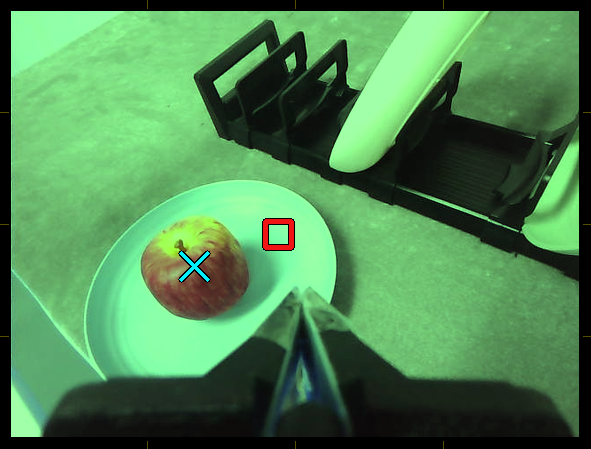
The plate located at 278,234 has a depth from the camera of 34.8 cm.
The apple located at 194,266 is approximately 6.8 cm in width.
